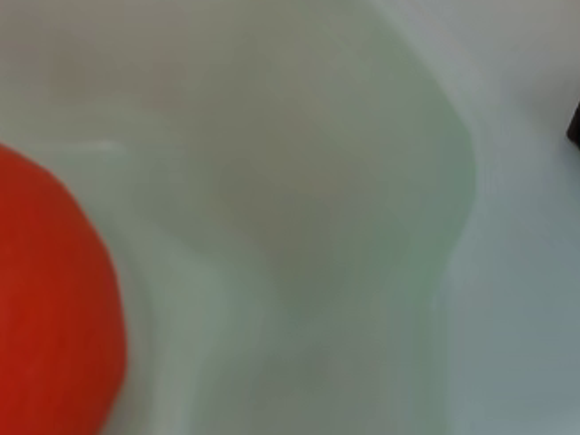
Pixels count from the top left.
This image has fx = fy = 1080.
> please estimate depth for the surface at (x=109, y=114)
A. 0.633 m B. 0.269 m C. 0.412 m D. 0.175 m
B. 0.269 m
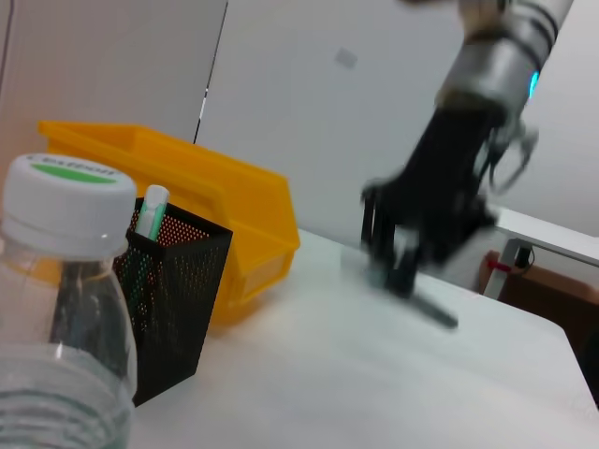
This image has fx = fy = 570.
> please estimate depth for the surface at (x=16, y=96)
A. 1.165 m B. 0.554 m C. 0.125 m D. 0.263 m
B. 0.554 m
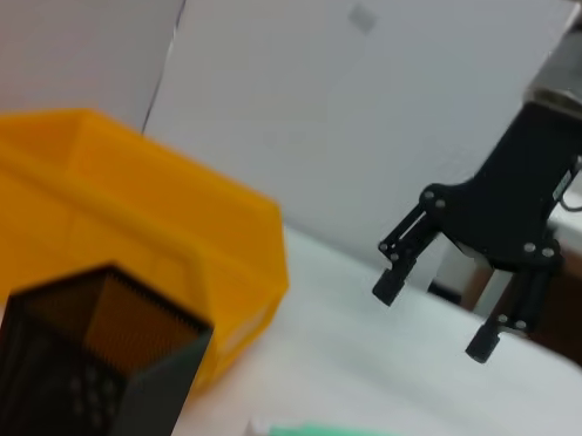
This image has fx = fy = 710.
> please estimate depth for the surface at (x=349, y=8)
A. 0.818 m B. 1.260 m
A. 0.818 m
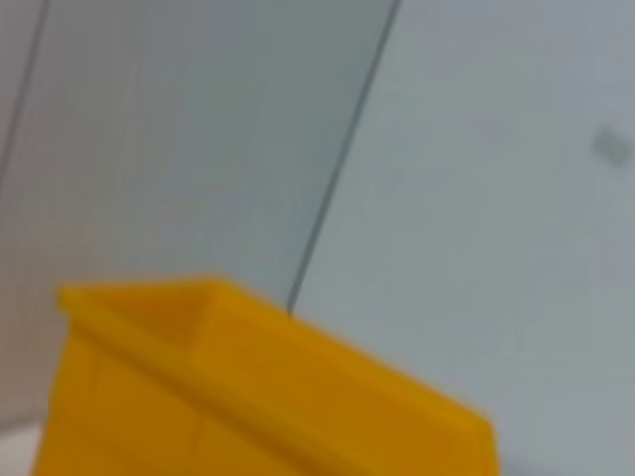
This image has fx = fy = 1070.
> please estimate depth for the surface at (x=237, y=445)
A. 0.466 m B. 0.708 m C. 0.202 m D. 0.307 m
A. 0.466 m
